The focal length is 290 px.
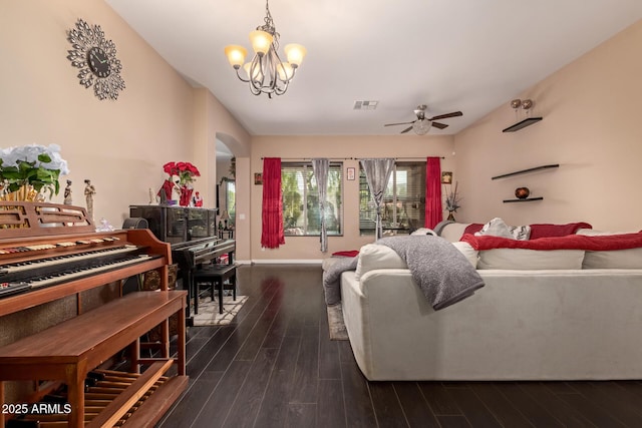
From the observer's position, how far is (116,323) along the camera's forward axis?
53.6 inches

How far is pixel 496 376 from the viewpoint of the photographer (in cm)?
182

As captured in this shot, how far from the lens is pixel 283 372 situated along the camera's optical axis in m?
1.99

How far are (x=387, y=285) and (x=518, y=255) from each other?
892mm

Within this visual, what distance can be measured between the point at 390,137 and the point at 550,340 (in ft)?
17.4

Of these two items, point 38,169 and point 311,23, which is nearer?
point 38,169

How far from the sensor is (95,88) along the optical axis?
231cm

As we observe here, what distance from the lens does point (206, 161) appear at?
398cm

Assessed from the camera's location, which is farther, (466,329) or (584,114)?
(584,114)

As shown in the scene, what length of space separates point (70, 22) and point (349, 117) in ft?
13.1

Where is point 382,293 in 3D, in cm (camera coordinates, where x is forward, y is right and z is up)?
(178, 38, -49)

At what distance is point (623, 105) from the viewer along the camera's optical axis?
285 centimetres

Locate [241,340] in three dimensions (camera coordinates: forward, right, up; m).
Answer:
(2.50, -0.69, -1.09)

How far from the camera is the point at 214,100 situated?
4254 millimetres

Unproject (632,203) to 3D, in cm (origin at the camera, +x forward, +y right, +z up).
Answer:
(279, 302, 10)

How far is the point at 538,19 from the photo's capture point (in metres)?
2.61

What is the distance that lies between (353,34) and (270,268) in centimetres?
447

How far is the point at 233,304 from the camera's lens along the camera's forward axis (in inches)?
137

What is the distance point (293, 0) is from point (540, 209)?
4036 mm

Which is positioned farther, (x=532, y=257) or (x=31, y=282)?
(x=532, y=257)

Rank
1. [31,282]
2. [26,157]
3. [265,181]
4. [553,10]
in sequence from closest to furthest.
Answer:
[31,282] < [26,157] < [553,10] < [265,181]

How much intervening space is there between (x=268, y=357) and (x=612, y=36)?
4.47 m

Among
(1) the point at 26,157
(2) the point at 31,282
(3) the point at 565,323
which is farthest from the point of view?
(3) the point at 565,323
